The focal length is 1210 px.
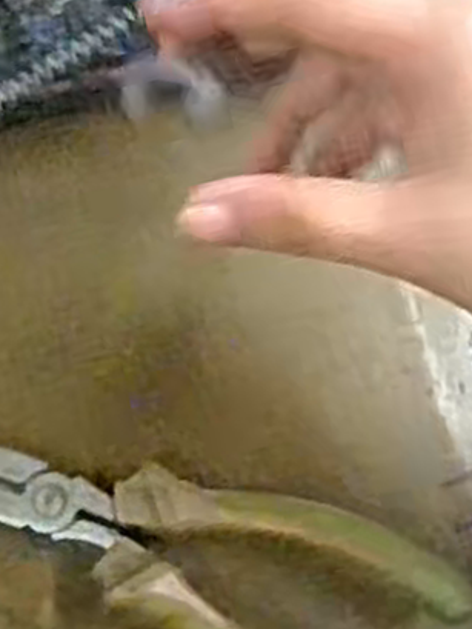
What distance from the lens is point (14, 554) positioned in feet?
1.21

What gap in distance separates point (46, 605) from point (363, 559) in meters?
0.10

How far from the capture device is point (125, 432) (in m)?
0.39

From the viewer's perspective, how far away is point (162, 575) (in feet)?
1.16

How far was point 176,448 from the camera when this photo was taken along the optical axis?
1.282 ft

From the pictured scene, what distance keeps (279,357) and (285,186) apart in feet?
0.43

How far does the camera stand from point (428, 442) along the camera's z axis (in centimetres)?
39.8

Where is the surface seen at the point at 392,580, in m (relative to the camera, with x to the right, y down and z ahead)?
(0.045, 0.077, 0.363)

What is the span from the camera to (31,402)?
38.7 cm

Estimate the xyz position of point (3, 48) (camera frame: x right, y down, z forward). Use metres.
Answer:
(-0.074, -0.085, 0.379)

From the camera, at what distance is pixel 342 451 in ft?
1.30

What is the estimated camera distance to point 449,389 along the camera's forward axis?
402mm

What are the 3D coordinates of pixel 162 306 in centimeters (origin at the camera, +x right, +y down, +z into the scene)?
(-2.4, -0.3, 39.9)

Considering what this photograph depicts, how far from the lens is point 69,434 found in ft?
1.27
